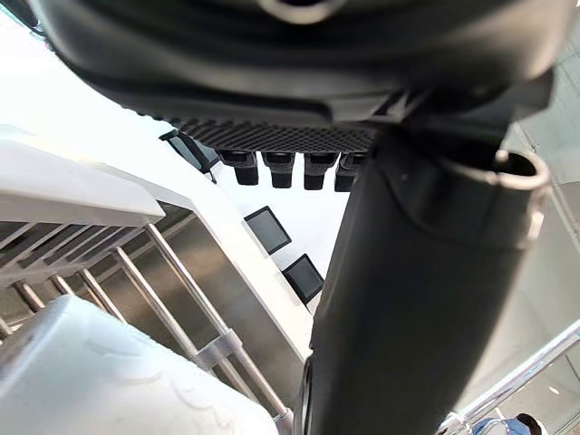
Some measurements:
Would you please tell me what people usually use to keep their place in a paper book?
A bookmark
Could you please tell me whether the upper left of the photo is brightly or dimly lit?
It is very brightly lit, with the white areas there looking washed out.
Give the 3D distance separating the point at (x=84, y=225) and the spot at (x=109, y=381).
About 10.3 cm
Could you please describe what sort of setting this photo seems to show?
It seems to be a bright indoor space with white surfaces and shiny metal rails.
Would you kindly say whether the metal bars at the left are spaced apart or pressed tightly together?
The metal bars are spaced apart, with gaps between them.
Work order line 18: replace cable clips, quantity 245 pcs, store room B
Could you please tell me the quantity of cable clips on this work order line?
The quantity of cable clips is 245 pcs.
